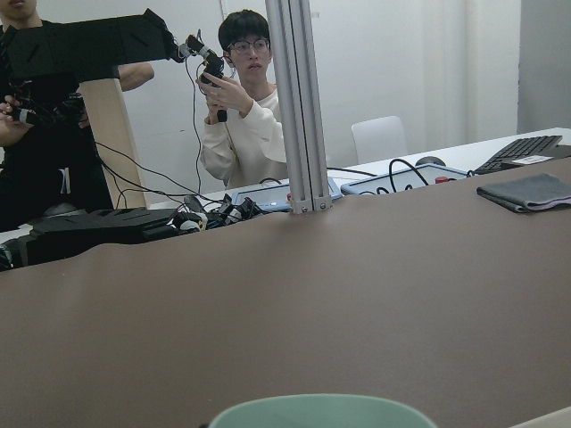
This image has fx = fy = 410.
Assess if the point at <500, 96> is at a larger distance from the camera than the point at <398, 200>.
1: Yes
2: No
1
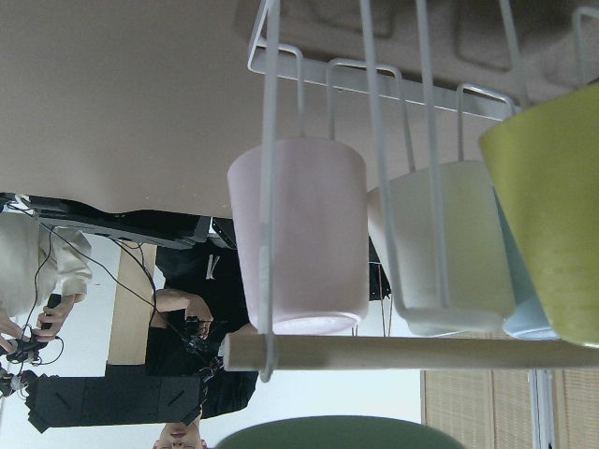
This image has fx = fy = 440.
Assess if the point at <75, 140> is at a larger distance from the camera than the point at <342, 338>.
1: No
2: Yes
2
